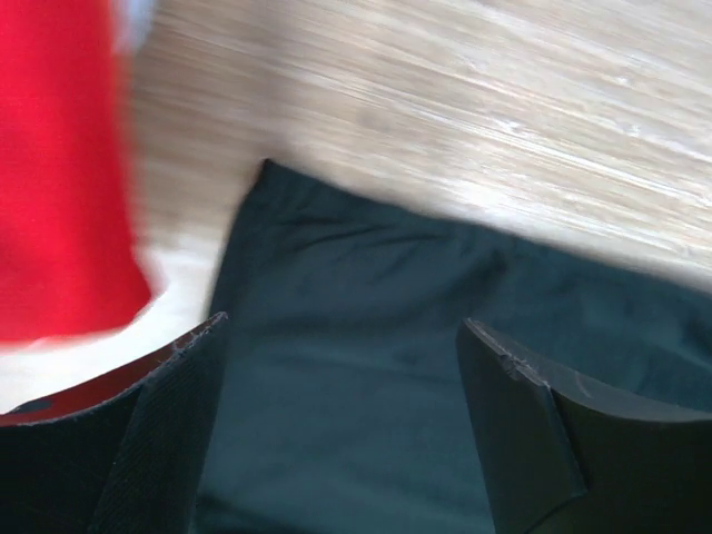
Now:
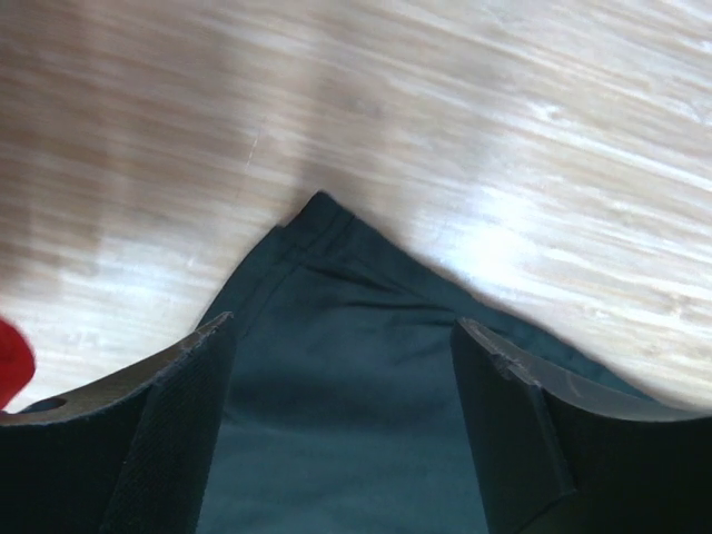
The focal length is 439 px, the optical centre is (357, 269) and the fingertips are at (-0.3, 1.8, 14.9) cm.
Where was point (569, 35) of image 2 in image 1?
[522, 73]
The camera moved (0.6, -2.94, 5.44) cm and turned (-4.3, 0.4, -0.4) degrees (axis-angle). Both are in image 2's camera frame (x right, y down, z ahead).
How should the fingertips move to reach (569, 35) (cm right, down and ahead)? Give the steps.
Match in image 1: (522, 73)
Lens distortion: small
With the camera's turn undone = (522, 73) rotated by (4.3, -0.4, 0.4) degrees = (526, 34)
Shift in x = 526 − 569 = -43 px
Pixels from centre = 526 − 357 = 169 px
Depth = (focal length × move right − pixels from centre × move ahead) / shift = (439 × 0.6 − 169 × 5.44) / (-43) = (263.4 − 919.36) / (-43) = -655.96 / (-43) = 15.3 cm
Right of the camera ≈ 7.5 cm
Down from the camera ≈ -8.3 cm
From the fingertips = (right, down, depth) − fingertips = (7.5, -8.3, 15.3) − (-0.3, 1.8, 14.9) = (7.8, -10.1, 0.4) cm
Between the fingers? no
